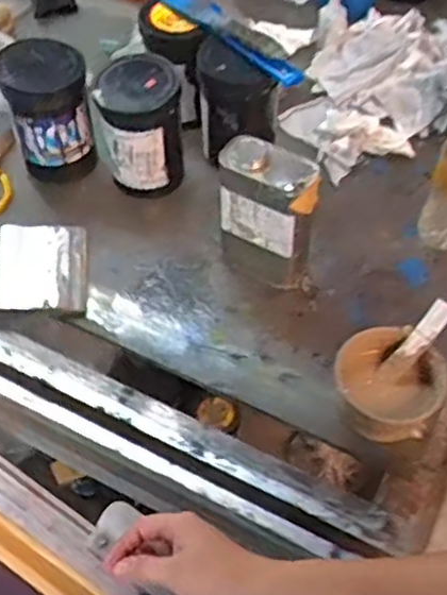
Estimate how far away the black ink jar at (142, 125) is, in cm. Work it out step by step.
Edges: (136, 54), (142, 197)
True size ≈ 19.1 cm
Apparent size = √((142 − 136)² + (197 − 54)²) = 143 px
Focal length ≈ 710 px
Depth = focal length × true size ÷ apparent size = 710 × 19.1 ÷ 143 = 94.8 cm
